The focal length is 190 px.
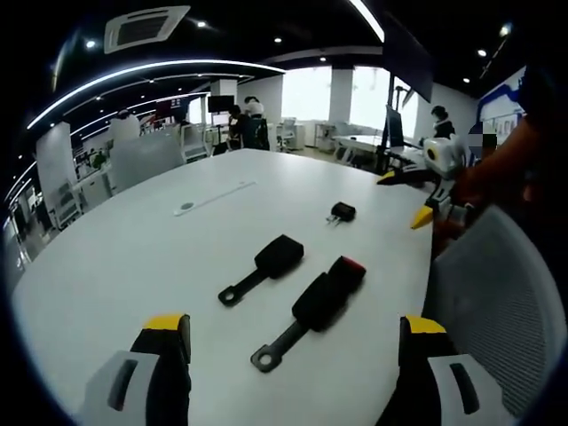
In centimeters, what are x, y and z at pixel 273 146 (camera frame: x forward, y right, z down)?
(377.0, -40.0, -171.0)

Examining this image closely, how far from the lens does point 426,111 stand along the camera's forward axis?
2652mm

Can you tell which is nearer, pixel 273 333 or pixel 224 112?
pixel 273 333

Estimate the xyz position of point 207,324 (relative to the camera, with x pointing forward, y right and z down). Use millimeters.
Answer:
(210, -115, 132)

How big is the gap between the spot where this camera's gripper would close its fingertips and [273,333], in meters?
0.123

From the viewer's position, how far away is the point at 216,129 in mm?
3022

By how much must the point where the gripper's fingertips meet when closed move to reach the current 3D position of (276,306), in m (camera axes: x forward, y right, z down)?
(0.127, -0.026, 0.052)

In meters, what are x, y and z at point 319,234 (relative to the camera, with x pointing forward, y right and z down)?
(0.380, 0.054, 0.017)

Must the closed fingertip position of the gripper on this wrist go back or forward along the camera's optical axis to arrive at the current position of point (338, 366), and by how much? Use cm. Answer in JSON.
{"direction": "forward", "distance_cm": 5.5}

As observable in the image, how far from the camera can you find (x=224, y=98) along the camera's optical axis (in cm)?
279.3

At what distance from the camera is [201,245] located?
34.5 cm

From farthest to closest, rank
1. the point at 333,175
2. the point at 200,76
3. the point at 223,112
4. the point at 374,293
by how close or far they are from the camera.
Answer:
the point at 200,76 → the point at 223,112 → the point at 333,175 → the point at 374,293

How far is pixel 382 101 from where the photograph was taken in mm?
3201

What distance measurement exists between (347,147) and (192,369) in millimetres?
2357

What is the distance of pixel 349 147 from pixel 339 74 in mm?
3169

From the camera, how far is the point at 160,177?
2.407 feet

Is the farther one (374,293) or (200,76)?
(200,76)

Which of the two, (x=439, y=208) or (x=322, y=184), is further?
(x=322, y=184)

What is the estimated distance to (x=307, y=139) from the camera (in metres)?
4.510

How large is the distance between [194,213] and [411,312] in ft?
1.702

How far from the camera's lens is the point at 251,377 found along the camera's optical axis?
0.517ft

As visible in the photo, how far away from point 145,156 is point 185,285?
0.942 metres

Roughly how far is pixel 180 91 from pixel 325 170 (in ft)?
23.187

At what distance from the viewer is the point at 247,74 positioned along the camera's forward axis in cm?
438.7

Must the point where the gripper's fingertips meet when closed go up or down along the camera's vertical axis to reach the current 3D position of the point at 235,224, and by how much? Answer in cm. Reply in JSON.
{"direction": "up", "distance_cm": 6.2}

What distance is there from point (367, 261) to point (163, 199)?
24.83 inches

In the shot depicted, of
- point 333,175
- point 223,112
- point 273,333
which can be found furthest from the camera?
point 223,112
